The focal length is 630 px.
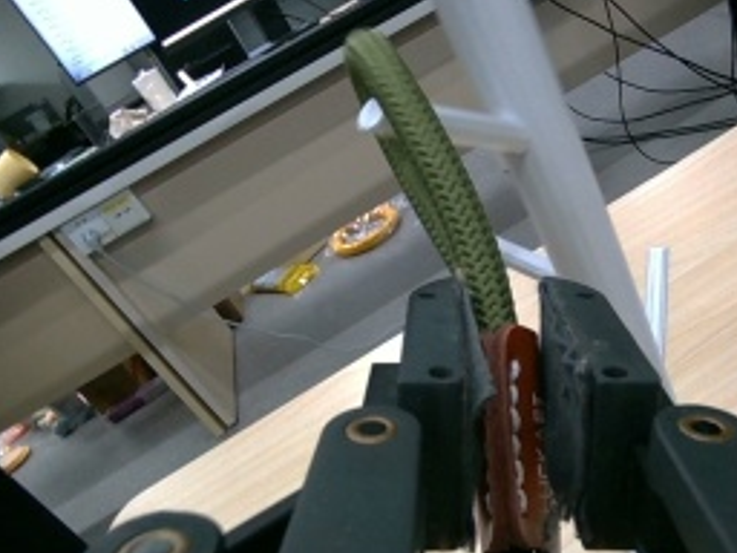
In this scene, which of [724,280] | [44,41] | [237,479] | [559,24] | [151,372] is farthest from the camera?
[44,41]

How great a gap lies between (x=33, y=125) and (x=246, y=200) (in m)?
2.91

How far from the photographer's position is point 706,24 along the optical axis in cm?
170.8

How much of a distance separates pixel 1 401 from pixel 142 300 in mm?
397

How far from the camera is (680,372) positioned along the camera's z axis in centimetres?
30.2

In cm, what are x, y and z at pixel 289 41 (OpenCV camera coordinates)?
(-14.8, -45.6, 125.2)

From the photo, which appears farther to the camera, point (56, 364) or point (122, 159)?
point (56, 364)

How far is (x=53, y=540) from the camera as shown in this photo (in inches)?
45.33

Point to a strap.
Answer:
(430, 156)

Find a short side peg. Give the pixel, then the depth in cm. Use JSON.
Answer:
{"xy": [479, 122], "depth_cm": 13.8}

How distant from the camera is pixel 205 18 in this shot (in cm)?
180.3

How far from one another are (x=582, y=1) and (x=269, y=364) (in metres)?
1.32

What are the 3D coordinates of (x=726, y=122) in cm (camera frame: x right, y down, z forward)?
(98.4, -42.5, 160.1)

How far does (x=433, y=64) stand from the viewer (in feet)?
4.78

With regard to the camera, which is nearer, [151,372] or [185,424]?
[185,424]

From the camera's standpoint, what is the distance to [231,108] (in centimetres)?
127.8

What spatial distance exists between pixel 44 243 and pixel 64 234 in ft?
0.14

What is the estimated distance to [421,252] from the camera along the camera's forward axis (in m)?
2.02

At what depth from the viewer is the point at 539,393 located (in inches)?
3.61
